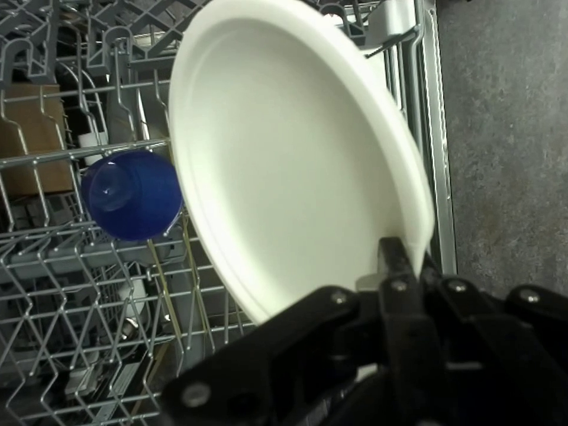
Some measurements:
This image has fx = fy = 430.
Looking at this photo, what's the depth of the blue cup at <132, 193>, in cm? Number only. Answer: 37.0
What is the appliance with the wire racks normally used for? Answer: Washing dishes
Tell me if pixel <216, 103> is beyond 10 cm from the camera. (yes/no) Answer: yes
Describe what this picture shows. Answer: A black robotic gripper holds a white oval plate over an open dishwasher rack, with a blue cup sitting in the rack to the left.
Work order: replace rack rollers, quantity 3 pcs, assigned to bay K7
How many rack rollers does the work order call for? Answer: The work order calls for 3 pcs.
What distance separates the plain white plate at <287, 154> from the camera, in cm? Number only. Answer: 21.0
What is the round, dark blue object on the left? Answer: It looks like a blue cup turned upside down in the rack.
